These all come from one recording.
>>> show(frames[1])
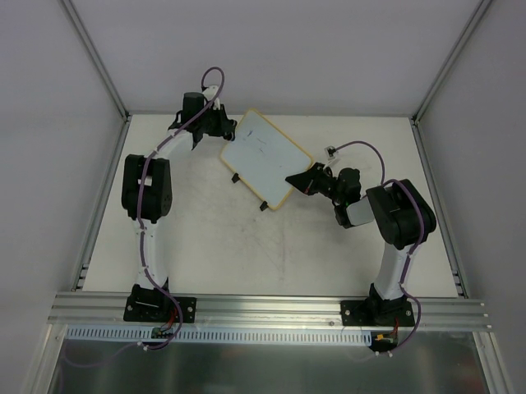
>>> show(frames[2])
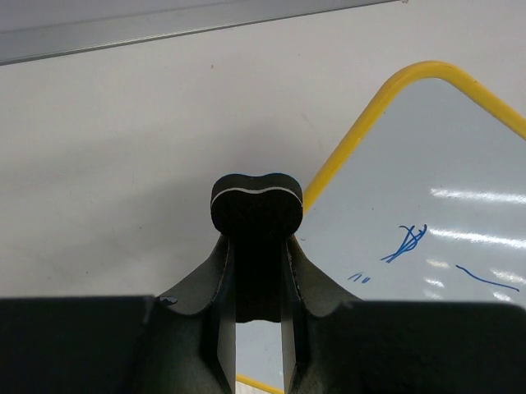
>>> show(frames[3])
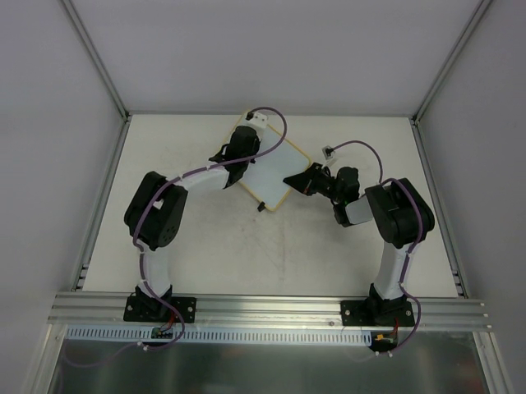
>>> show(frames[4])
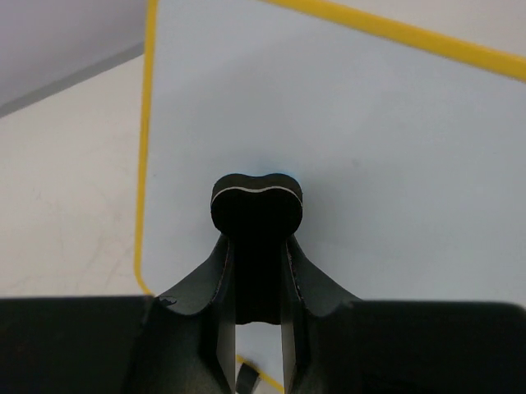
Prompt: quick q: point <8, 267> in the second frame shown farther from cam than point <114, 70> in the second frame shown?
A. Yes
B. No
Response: B

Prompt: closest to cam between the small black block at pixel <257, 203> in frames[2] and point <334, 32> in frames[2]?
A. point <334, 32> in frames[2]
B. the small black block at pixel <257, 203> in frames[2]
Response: B

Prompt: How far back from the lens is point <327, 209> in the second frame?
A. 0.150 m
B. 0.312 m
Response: A

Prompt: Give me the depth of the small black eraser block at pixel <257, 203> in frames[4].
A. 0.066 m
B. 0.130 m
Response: B

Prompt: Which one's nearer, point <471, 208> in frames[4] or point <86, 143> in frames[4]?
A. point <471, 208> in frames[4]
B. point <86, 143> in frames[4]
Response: A

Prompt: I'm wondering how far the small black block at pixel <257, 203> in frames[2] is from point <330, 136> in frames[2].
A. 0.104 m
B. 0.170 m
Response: B

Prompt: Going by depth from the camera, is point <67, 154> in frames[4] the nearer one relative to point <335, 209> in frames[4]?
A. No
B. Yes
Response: A

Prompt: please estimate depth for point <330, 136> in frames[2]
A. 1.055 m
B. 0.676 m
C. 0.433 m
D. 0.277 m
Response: D

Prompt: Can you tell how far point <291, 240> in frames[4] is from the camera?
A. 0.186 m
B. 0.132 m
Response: B

